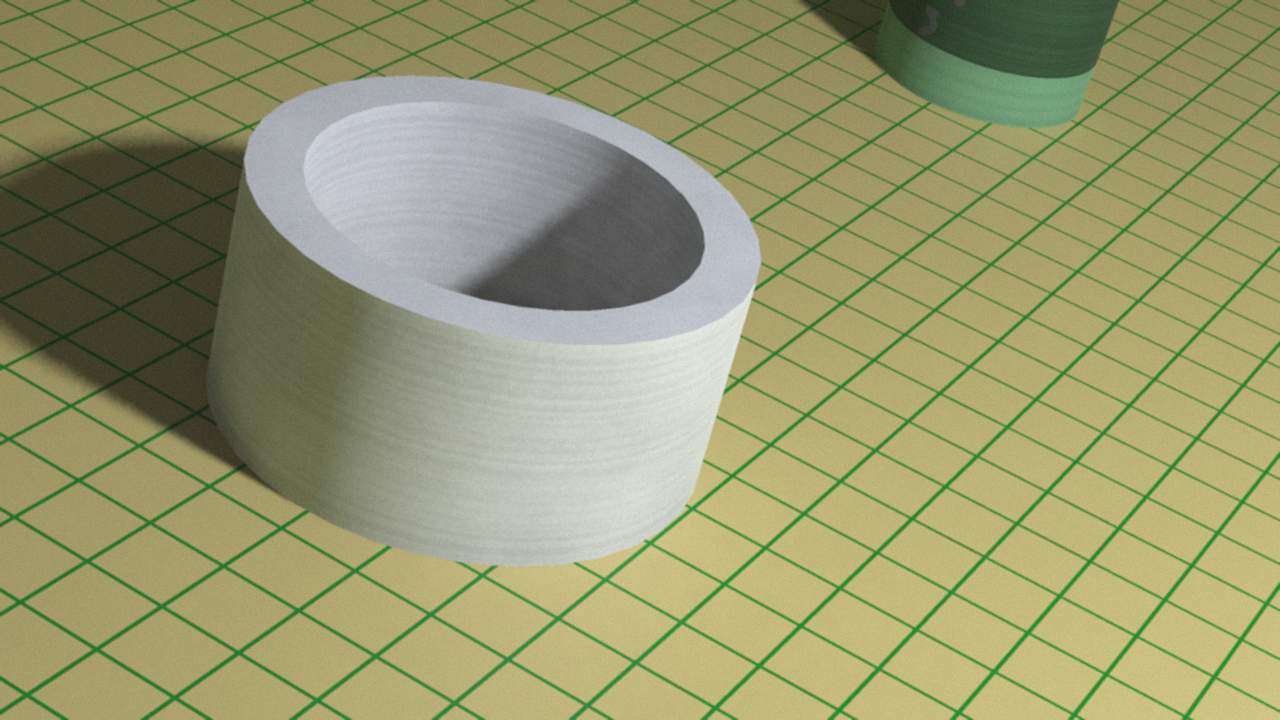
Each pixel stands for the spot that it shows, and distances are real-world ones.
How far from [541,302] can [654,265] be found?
3.3 centimetres

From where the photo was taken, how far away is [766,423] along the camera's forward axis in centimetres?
51.9

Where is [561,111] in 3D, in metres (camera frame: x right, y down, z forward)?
(-0.016, -0.050, 0.508)

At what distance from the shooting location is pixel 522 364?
433 mm

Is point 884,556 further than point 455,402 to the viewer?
Yes

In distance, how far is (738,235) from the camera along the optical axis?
1.578 ft

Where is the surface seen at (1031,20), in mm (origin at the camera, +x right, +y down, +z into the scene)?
(102, -88, 658)

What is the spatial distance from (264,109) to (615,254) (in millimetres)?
116

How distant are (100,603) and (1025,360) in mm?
232

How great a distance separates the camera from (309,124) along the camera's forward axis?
478 millimetres

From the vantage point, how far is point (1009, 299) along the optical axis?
591 mm

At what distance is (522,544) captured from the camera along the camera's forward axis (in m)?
0.46

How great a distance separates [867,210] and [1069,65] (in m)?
0.09

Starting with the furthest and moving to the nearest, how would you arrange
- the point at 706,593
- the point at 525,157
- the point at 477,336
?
the point at 525,157 → the point at 706,593 → the point at 477,336

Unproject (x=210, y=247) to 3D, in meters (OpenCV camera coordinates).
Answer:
(-0.089, -0.023, 0.526)

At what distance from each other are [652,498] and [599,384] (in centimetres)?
3.6

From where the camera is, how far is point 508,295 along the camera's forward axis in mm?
525

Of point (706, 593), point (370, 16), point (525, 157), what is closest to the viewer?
point (706, 593)

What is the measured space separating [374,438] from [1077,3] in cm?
28.8

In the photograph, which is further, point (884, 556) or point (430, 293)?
point (884, 556)

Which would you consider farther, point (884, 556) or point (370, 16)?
point (370, 16)

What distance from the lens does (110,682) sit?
40.6 cm

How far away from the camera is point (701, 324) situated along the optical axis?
44.9 cm
